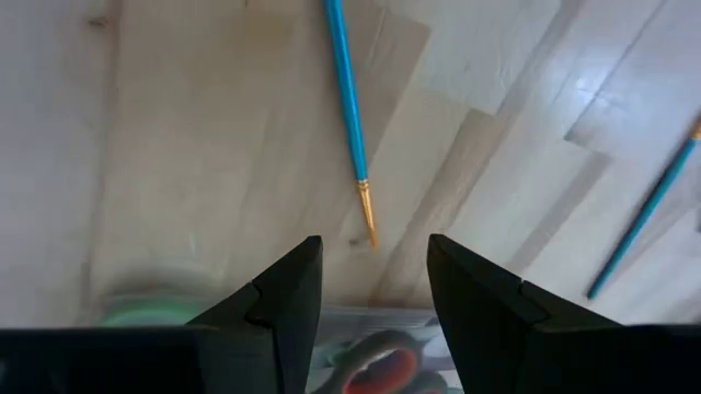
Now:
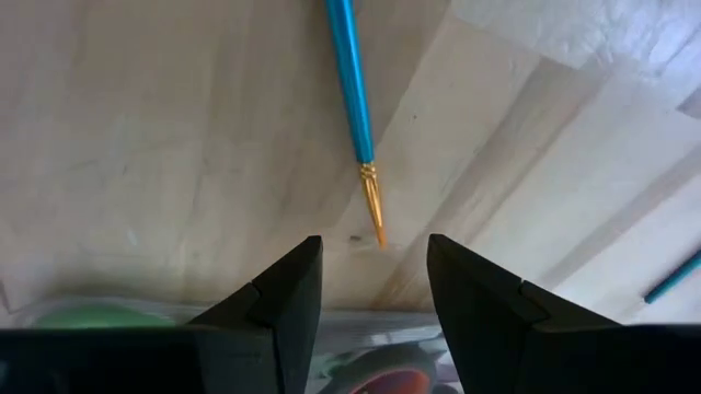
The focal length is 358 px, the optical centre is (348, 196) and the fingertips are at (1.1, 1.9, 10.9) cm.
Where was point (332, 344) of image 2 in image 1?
[335, 333]
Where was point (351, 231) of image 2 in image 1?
[350, 236]
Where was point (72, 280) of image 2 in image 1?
[139, 279]
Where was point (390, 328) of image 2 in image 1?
[384, 322]
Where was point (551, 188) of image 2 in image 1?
[491, 200]
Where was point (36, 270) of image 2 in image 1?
[115, 270]
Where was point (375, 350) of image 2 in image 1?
[371, 337]
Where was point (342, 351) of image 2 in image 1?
[344, 340]
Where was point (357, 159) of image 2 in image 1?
[355, 177]
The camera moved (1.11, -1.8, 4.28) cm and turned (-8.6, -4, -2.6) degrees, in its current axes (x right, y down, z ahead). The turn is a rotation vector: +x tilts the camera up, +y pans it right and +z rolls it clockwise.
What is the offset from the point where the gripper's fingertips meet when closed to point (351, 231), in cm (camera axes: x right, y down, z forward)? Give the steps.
Match in image 1: (350, 236)
Lens distortion: small
Corrected for the turn = (350, 236) rotated by (8.6, 4, 2.6) degrees = (374, 183)
Disparity in y = 183 - 231 = -48 px
Pixels from centre = 183 - 196 = -13 px
Depth = (focal length × move down - pixels from centre × move ahead) / disparity = (358 × (-1.8) - (-13) × 4.28) / (-48) = (-644.4 - (-55.64)) / (-48) = -588.76 / (-48) = 12.3 cm
Right of the camera = (x - centre x) × depth / focal length = (351 - 348) × 12.3 / 358 = 0.1 cm
Down from the camera = (y - centre y) × depth / focal length = (231 - 196) × 12.3 / 358 = 1.2 cm
Offset = (right, down, depth) - fingertips = (0.1, 1.2, 12.3) - (1.1, 1.9, 10.9) = (-1.0, -0.7, 1.4) cm
Between the fingers? maybe
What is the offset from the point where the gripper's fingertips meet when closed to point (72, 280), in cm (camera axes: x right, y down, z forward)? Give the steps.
Match in image 1: (139, 279)
Lens distortion: small
Corrected for the turn = (139, 279) rotated by (8.6, 4, 2.6) degrees = (173, 213)
Disparity in x = 173 - 72 = 101 px
Pixels from centre = 173 - 348 = -175 px
Depth = (focal length × move right - pixels from centre × move ahead) / disparity = (358 × 1.11 - (-175) × 4.28) / 101 = (397.38 - (-749)) / 101 = 1146.38 / 101 = 11.4 cm
Right of the camera = (x - centre x) × depth / focal length = (72 - 348) × 11.4 / 358 = -8.8 cm
Down from the camera = (y - centre y) × depth / focal length = (280 - 196) × 11.4 / 358 = 2.7 cm
Offset = (right, down, depth) - fingertips = (-8.8, 2.7, 11.4) - (1.1, 1.9, 10.9) = (-9.9, 0.8, 0.5) cm
Between the fingers? no
